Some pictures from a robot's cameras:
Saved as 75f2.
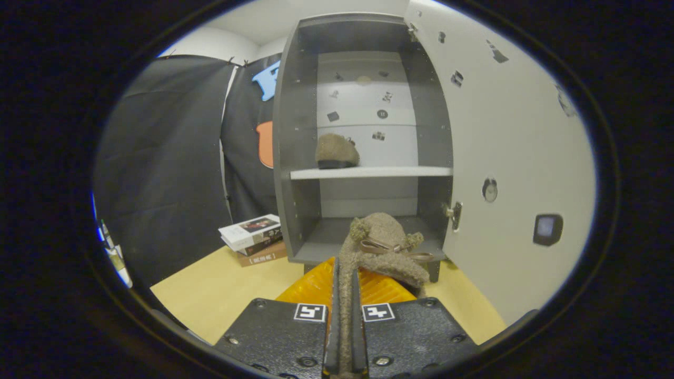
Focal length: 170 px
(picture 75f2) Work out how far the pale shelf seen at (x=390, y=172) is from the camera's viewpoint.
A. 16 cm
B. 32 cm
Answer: B
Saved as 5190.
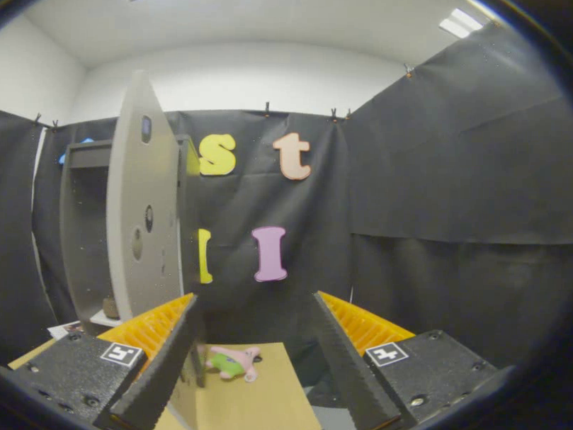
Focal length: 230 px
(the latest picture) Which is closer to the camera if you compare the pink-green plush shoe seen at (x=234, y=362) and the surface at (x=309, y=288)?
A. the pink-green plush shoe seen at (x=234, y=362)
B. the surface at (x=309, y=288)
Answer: A
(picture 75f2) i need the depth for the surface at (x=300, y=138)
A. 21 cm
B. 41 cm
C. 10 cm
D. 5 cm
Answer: B
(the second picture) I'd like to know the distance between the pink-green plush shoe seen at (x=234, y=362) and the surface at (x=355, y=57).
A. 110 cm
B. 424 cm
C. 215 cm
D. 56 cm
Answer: C
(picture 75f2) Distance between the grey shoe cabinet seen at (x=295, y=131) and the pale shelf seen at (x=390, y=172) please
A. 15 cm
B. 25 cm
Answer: B
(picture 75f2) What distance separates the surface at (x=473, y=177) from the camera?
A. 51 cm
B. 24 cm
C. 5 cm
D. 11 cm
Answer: B
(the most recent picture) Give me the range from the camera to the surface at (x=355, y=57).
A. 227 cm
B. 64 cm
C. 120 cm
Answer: C
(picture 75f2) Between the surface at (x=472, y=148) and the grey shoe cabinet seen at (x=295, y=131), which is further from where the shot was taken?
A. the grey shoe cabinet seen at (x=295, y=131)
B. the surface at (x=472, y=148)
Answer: A
